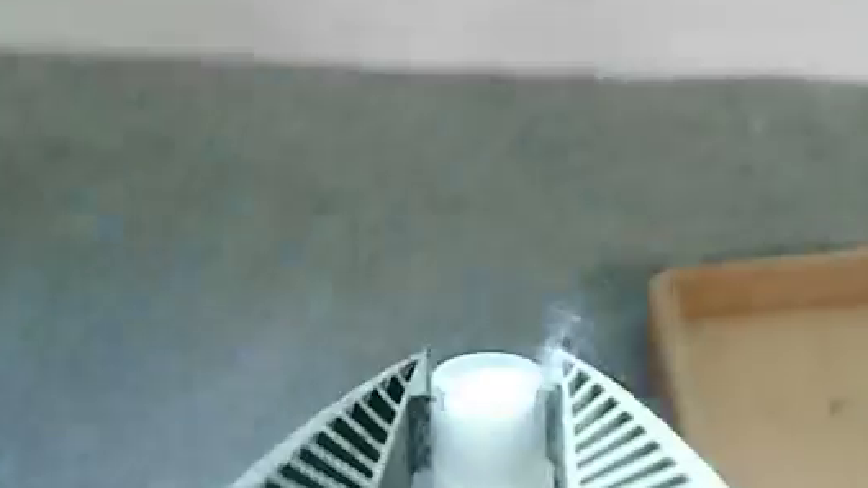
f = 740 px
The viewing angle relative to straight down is 31°.
